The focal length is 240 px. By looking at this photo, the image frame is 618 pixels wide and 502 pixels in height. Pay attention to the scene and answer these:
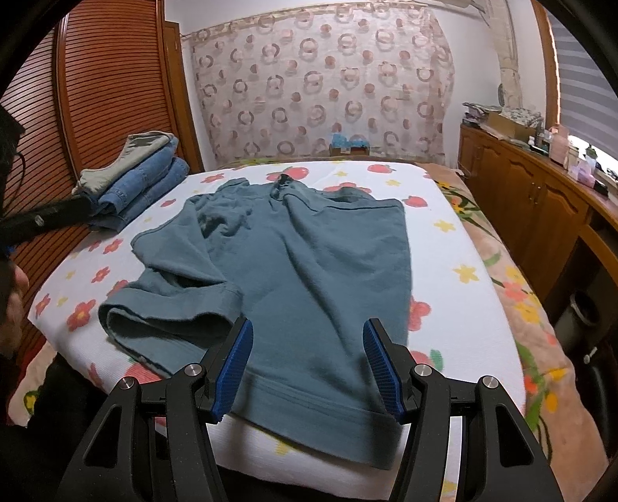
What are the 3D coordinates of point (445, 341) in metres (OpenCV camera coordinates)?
(0.093, 0.059, 0.145)

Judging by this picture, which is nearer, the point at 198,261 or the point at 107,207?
the point at 198,261

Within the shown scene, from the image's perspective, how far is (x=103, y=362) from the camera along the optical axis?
14.4 cm

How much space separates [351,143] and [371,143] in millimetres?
192

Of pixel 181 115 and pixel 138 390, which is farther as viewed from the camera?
pixel 181 115

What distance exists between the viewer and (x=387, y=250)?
22.8 centimetres

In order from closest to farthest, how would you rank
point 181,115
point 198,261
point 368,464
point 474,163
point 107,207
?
point 368,464, point 198,261, point 107,207, point 181,115, point 474,163

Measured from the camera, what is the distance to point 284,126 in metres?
2.022

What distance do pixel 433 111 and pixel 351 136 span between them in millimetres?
753

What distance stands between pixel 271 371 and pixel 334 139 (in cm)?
213.2

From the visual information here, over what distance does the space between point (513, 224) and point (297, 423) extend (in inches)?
65.38

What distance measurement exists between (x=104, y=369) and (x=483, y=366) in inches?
11.15

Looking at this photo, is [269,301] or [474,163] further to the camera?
[474,163]

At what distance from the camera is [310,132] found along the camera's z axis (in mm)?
2015

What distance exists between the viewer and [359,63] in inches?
63.15

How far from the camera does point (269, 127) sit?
6.702 ft

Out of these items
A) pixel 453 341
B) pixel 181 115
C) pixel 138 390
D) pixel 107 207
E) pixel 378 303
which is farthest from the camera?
pixel 181 115

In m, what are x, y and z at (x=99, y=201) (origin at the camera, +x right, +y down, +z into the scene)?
(-0.368, -0.096, 0.329)

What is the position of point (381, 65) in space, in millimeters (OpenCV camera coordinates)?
(578, -1501, 1574)

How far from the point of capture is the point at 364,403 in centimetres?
12.3

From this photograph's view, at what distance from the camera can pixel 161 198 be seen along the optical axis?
18.51 inches

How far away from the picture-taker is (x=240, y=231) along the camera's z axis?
29.4 cm

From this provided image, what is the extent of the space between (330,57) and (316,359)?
87.07 inches
